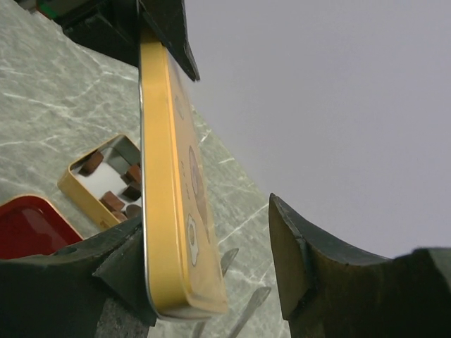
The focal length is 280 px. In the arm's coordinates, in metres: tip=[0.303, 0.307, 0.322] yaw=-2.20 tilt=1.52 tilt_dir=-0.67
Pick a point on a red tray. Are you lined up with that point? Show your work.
Red tray: pixel (33, 229)
Spot straight below the gripper: (203, 211)
Error right in the image ≈ -0.059 m
Error up in the image ≈ 0.064 m (as if seen from straight overhead; perspective puts the point's pixel below the landing spot)
Image right, in the arm's axes = (cos(yaw), sin(yaw)) = (cos(-2.20), sin(-2.20)) = (-0.589, -0.808)
Image up, in the arm's axes = (-sin(yaw), cos(yaw)) = (0.808, -0.589)
Move = error right · image right + error up · image up = -0.059 · (-0.589, -0.808) + 0.064 · (0.808, -0.589) = (0.086, 0.010) m
New position = tip + move = (0.303, 0.307) + (0.086, 0.010) = (0.389, 0.317) m
Length of the move = √(0.086² + 0.010²) = 0.087 m
Lined up (within 0.02 m)? 0.087 ≥ 0.02, so no
